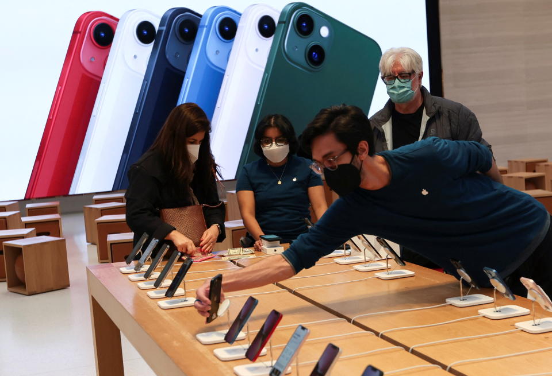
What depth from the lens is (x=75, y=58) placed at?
8547 millimetres

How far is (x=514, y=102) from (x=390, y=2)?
3052 millimetres

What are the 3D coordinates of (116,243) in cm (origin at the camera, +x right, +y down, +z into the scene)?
(-132, 46, 527)

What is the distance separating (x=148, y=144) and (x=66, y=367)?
5.44 m

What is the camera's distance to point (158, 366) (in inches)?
67.7

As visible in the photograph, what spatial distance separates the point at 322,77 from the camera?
9.05 m

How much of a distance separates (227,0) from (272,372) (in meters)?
8.30

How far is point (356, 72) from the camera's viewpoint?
9.29 metres

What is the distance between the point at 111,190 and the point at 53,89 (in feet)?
5.02

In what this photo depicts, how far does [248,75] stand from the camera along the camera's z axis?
8.88 m

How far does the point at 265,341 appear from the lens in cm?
145

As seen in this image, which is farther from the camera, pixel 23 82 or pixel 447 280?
pixel 23 82

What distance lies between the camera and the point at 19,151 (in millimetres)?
8250

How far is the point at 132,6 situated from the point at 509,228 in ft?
25.3

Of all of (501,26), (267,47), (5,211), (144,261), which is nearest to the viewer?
(144,261)

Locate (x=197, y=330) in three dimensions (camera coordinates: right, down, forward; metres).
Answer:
(-0.22, 0.40, 1.79)

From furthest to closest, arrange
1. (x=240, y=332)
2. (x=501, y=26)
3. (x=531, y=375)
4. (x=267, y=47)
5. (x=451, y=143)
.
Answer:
(x=501, y=26) > (x=267, y=47) > (x=451, y=143) > (x=240, y=332) > (x=531, y=375)

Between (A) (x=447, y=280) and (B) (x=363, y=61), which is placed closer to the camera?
(A) (x=447, y=280)

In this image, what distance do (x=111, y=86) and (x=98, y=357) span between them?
20.0 feet

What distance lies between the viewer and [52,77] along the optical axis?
8422mm

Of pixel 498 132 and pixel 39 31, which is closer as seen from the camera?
pixel 39 31

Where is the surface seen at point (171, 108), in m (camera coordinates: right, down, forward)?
(-1.42, -1.09, 8.66)

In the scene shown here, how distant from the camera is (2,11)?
831 centimetres
